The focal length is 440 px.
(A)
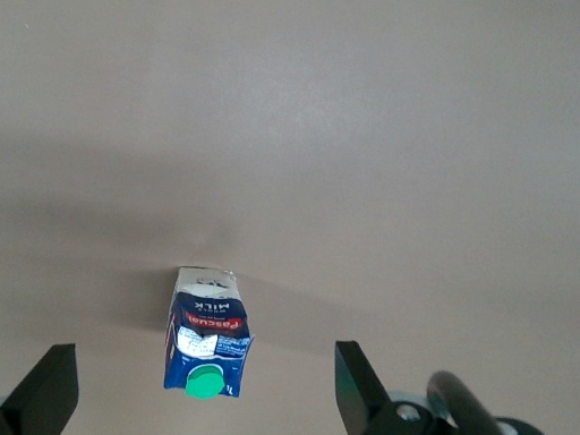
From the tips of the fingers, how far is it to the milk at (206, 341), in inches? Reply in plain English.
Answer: roughly 9.1 in
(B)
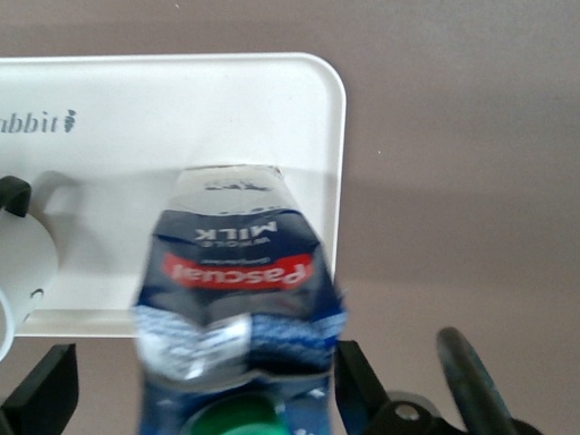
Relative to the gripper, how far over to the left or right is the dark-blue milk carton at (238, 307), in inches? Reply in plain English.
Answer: Something like 0.5 in right.
